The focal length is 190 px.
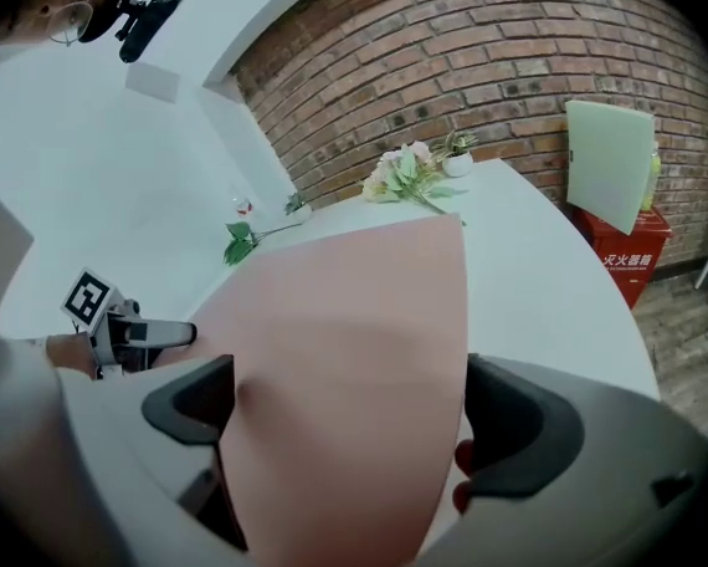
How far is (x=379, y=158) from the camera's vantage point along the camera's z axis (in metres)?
0.579

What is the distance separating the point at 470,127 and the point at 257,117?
0.801 metres

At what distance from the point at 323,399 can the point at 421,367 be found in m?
0.047

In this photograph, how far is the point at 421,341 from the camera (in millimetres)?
87

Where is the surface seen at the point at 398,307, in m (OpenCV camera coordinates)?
(0.025, 0.014, 0.104)

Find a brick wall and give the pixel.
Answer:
(499,64)

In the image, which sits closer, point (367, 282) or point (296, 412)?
point (296, 412)

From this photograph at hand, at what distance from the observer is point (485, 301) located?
14.4cm

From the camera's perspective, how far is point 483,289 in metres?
0.152

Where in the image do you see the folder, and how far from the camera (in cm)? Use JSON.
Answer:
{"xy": [350, 361], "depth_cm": 9.2}

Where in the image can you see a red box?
(631, 255)

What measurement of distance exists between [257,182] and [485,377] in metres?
0.811

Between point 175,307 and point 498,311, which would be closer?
point 498,311

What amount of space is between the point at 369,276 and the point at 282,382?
83 mm

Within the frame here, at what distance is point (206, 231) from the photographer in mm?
553

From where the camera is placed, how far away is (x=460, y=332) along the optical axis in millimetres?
83

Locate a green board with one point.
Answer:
[611, 164]

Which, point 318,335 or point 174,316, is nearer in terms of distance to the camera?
point 318,335

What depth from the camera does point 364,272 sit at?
0.124 m

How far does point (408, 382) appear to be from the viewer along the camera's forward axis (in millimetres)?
75

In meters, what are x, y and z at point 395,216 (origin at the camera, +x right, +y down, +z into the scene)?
(0.074, -0.115, 0.312)
